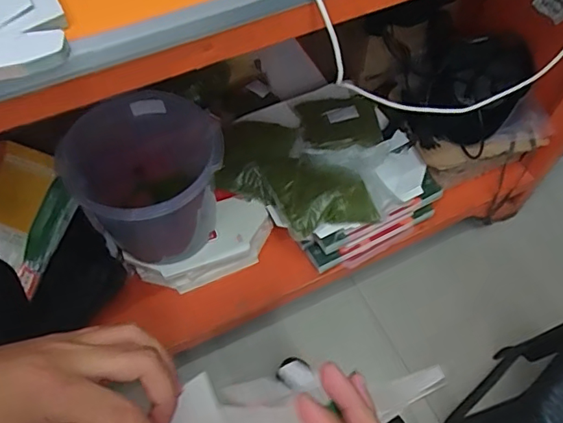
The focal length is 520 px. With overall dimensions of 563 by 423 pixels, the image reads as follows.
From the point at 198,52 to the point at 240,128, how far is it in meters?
0.634

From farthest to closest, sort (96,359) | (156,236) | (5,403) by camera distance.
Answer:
(156,236) > (96,359) > (5,403)

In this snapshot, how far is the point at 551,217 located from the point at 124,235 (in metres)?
0.958

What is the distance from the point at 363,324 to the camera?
1.124 meters

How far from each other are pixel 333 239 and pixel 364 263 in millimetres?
116

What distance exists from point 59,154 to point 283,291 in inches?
19.19

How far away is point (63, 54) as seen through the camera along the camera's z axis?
0.380m

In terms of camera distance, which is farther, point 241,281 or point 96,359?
point 241,281

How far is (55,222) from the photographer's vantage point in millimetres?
854

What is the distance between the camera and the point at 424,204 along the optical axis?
102.8 cm

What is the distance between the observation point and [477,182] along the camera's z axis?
3.631 ft

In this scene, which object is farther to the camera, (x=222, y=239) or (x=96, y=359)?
(x=222, y=239)

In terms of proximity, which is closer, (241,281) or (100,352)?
(100,352)

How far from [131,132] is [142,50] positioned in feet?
1.800

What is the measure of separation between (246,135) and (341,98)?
219mm

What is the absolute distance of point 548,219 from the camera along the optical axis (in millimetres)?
1217

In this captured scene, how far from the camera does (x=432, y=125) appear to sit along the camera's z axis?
3.452 ft

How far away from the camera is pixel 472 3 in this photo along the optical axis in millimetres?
1056

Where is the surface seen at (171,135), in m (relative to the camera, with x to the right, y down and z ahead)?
(-0.206, -0.142, 0.972)

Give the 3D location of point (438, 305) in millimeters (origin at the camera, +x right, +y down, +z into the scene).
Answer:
(347, 208, 1143)

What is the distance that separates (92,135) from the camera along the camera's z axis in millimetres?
935

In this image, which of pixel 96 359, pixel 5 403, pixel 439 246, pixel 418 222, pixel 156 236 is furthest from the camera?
pixel 439 246

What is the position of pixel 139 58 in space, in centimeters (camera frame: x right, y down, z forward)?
(-11.6, -12.6, 42.4)
